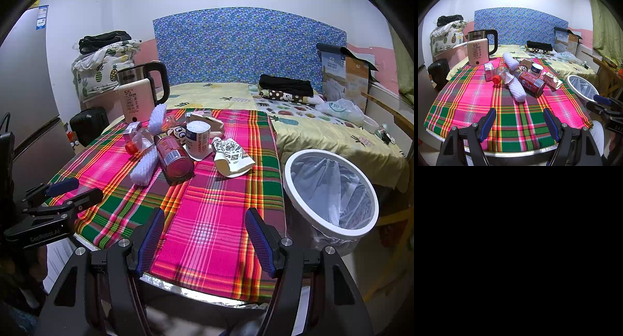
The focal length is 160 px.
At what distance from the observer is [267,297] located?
12.2 centimetres

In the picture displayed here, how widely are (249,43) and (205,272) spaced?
5.154ft

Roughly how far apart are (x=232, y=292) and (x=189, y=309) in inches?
2.02

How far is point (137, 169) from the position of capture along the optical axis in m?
0.271

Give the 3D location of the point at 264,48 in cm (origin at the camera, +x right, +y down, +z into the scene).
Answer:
(54.5, -108.9, 101.0)

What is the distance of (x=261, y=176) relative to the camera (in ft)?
0.904

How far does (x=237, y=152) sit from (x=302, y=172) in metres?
0.178

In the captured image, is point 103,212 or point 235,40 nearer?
point 103,212

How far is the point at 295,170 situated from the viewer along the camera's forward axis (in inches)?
12.44

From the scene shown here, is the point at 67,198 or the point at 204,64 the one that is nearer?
the point at 67,198

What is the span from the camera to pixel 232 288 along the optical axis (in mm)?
136

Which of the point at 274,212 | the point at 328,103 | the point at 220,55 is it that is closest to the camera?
the point at 274,212

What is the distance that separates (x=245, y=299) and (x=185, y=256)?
0.287ft

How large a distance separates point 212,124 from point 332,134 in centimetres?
61.9

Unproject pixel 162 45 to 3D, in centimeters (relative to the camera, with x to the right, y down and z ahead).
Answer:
(-39.6, -126.3, 119.3)

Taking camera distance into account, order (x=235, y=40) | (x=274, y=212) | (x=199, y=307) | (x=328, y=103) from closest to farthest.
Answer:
(x=199, y=307), (x=274, y=212), (x=328, y=103), (x=235, y=40)

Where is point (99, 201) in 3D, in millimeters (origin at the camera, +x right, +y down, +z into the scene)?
(-120, 35, 157)

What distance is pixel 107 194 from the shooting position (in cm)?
26.6

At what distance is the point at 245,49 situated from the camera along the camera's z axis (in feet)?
3.525

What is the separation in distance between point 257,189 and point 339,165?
0.259 meters

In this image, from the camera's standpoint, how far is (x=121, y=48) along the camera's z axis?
0.797 meters

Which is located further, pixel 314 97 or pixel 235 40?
pixel 235 40

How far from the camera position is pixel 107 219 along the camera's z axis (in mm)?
219
